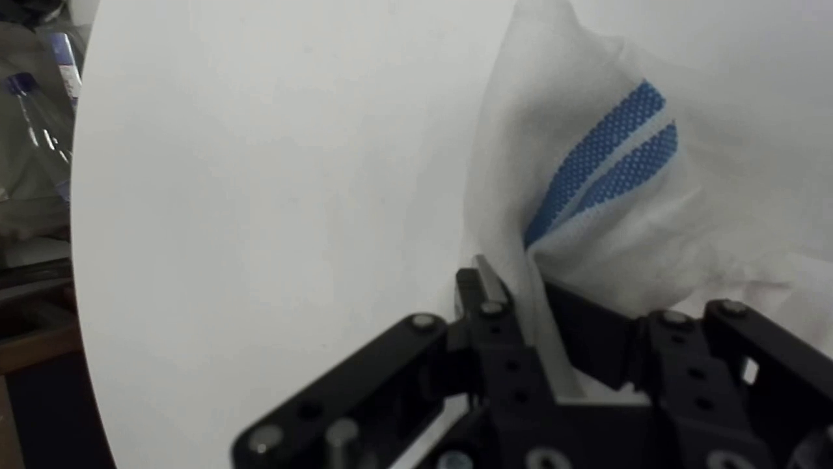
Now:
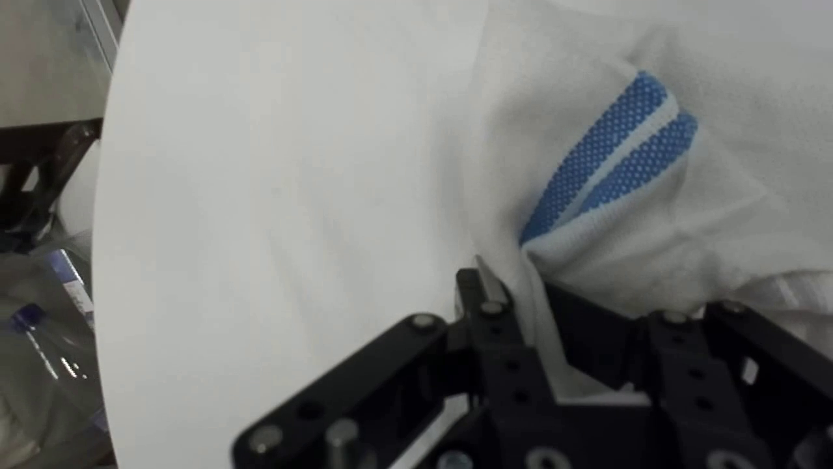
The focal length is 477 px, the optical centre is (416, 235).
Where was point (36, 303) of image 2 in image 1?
[26, 74]
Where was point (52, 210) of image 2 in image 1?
out of view
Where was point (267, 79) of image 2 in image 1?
out of view
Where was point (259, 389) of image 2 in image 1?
[190, 177]
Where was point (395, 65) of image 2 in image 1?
out of view
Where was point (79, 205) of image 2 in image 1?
out of view
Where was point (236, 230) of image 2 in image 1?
[202, 43]
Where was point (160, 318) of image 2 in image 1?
[127, 101]
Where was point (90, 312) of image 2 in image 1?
[72, 97]
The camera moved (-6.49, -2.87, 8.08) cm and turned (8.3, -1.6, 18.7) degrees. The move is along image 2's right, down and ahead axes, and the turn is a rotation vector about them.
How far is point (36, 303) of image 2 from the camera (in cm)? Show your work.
Same point in image 1: (26, 74)
Lens distortion: small
Without the rotation = (26, 74) rotated by (-8.3, 1.6, -18.7) degrees = (36, 273)
Parallax in y = 273 − 303 = -30 px
Pixels from centre = 273 − 235 = 38 px
Depth = (focal length × move down − pixels from centre × move ahead) ÷ parallax = (477 × (-2.87) − 38 × 8.08) ÷ (-30) = (-1368.99 − 307.04) ÷ (-30) = -1676.03 ÷ (-30) = 55.9 cm
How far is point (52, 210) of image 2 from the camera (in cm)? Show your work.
Same point in image 1: out of view, so can't triangulate
Depth by eye ≈ 62.3 cm
